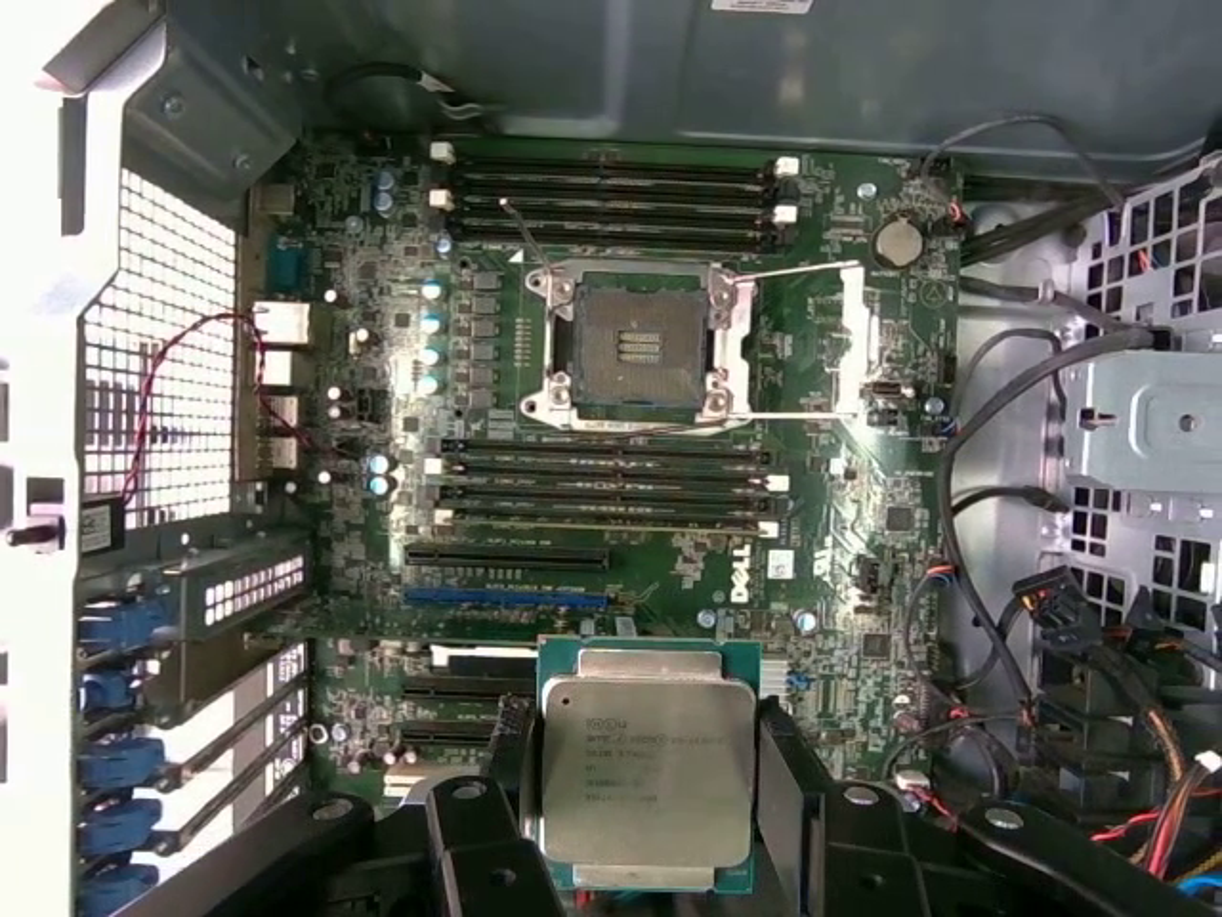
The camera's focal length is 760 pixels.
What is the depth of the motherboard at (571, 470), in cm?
33.7
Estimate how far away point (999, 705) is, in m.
0.345
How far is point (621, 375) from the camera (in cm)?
33.7
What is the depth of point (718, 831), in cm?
15.0
